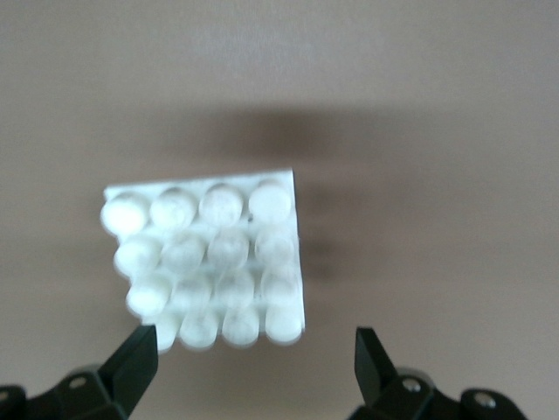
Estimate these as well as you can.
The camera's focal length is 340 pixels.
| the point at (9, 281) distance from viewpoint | 10.1 inches. |
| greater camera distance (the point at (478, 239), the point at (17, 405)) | The point at (478, 239). |
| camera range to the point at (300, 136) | 8.6 inches. |
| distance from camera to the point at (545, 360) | 11.0 inches. |
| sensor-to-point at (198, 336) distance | 9.7 inches. |
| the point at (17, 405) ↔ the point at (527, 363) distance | 13.6 inches. |
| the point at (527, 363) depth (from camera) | 11.1 inches. |
